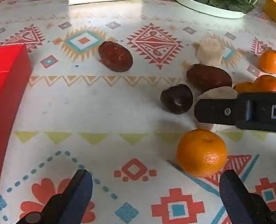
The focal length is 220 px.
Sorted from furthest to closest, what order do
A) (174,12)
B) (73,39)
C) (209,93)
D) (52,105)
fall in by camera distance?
(174,12)
(73,39)
(52,105)
(209,93)

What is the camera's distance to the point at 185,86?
192mm

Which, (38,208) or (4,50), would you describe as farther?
(4,50)

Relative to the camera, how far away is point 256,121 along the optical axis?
0.090 meters

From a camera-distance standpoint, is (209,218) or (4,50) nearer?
(209,218)

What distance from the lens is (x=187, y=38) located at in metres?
0.296

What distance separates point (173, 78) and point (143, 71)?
0.034 metres

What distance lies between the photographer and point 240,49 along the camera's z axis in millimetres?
295

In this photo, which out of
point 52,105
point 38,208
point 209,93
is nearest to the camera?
point 38,208

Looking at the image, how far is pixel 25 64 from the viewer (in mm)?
203

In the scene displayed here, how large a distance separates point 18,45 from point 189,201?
21.3 cm

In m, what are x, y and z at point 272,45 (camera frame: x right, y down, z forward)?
(0.236, -0.120, 0.324)

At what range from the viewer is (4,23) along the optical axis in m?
0.302

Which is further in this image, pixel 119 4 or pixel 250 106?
pixel 119 4

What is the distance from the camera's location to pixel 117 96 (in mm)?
209

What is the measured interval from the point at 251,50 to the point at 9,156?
1.120 ft

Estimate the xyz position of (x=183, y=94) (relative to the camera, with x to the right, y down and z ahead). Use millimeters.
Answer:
(39, -15, 186)

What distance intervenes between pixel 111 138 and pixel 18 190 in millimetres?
86

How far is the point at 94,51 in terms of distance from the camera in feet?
0.834

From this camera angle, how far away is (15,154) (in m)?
0.158

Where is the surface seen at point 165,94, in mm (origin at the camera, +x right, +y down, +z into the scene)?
(23, -15, 188)

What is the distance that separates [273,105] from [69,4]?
36.2cm

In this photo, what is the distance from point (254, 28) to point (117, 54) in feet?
0.994
